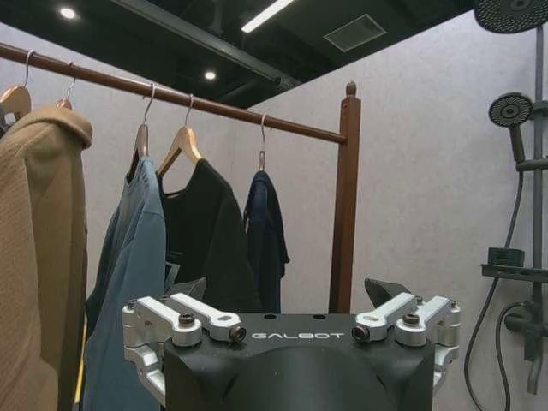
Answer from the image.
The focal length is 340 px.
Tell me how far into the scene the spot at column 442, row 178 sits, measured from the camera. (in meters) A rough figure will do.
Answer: 1.3 metres
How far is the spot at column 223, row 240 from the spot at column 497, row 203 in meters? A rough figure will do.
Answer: 1.1 metres
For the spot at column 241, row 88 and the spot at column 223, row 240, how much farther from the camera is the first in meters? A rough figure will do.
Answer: 4.6 metres
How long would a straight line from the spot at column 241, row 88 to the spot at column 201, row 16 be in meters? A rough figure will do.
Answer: 1.5 metres
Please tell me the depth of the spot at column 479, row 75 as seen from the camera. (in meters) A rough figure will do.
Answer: 1.3 metres
